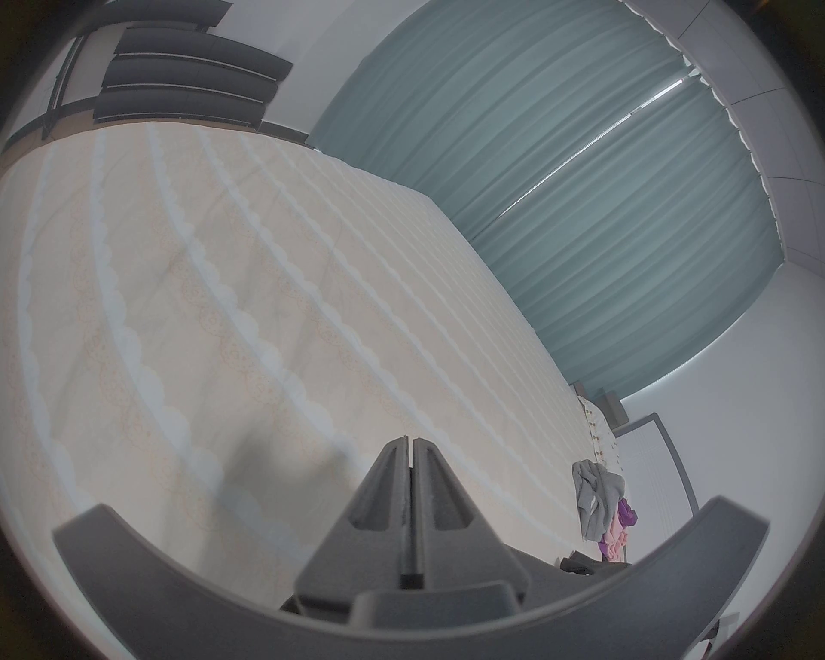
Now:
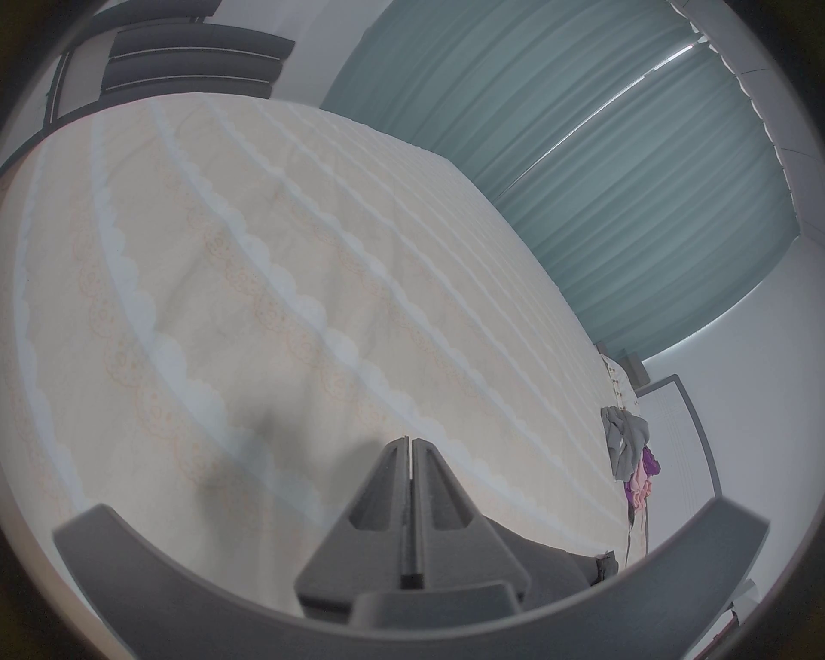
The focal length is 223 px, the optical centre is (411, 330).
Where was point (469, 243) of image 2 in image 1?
[425, 297]
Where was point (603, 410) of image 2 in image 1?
[575, 465]
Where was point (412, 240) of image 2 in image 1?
[340, 307]
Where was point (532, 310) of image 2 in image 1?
[497, 368]
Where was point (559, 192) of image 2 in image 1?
[540, 231]
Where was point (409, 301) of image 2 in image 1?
[311, 398]
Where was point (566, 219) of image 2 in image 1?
[546, 259]
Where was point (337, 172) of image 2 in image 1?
[266, 222]
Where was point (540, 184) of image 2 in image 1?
[521, 223]
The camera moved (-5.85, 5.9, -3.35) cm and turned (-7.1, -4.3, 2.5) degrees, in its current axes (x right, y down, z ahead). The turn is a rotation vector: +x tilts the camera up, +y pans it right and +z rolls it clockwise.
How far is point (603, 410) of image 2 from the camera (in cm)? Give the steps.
In image 1: (575, 465)
Lens distortion: too large to triangulate
Depth ≈ 53.2 cm
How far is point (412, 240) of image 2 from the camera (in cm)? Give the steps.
In image 1: (340, 307)
Lens distortion: small
Without the rotation = (340, 307) rotated by (7.1, 4.3, -2.5) degrees = (355, 282)
Shift in x = 355 − 412 = -57 px
Pixels from centre = 355 − 411 = -56 px
Depth = (focal length × move right − pixels from centre × move ahead) ÷ shift = (223 × (-5.85) − (-56) × (-3.35)) ÷ (-57) = (-1304.55 − 187.6) ÷ (-57) = -1492.15 ÷ (-57) = 26.2 cm
